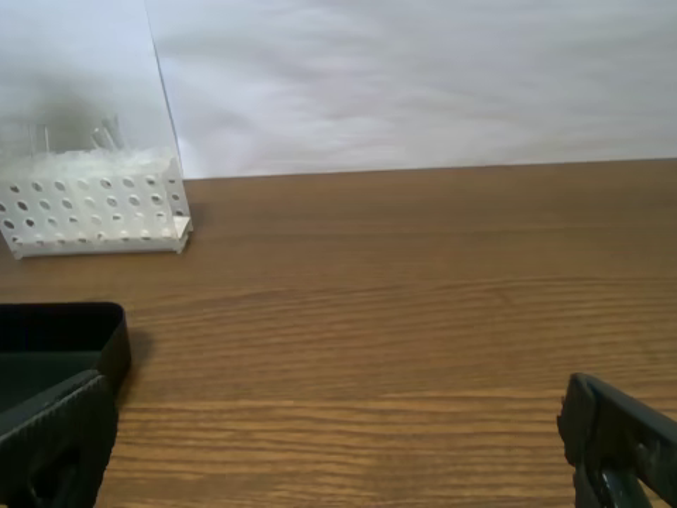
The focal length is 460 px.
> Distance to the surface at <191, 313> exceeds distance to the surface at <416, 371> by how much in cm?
6.4
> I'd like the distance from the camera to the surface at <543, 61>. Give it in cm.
55.1
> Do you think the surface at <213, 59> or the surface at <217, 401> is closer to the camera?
surface at <217, 401>
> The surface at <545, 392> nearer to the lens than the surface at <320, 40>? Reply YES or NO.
YES
